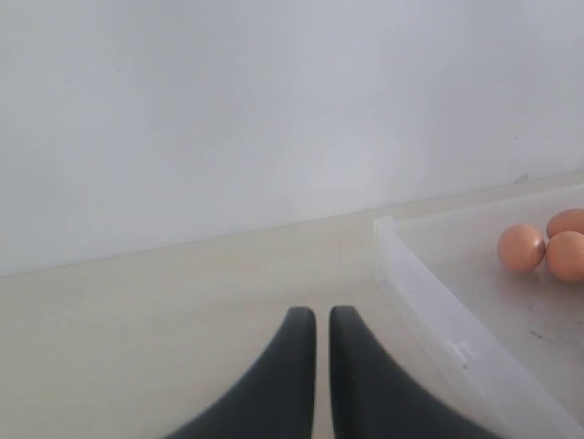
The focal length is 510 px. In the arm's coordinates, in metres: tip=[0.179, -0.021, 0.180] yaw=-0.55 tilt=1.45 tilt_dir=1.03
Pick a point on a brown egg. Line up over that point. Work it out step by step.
Brown egg: pixel (522, 245)
Going straight down, the gripper lands: below the picture
Offset right in the picture ≈ 0.168 m
Offset up in the picture ≈ 0.327 m
Picture right, in the arm's axes = (cos(yaw), sin(yaw)) = (cos(-0.55), sin(-0.55)) = (0.853, -0.523)
Picture up, in the arm's axes = (-sin(yaw), cos(yaw)) = (0.523, 0.853)
Move = offset right · picture right + offset up · picture up = 0.168 · (0.853, -0.523) + 0.327 · (0.523, 0.853) = (0.314, 0.191) m
New position = tip + move = (0.179, -0.021) + (0.314, 0.191) = (0.493, 0.170) m
Distance to move = √(0.314² + 0.191²) = 0.368 m
Lined up before the move (within 0.02 m)? 0.368 ≥ 0.02, so no
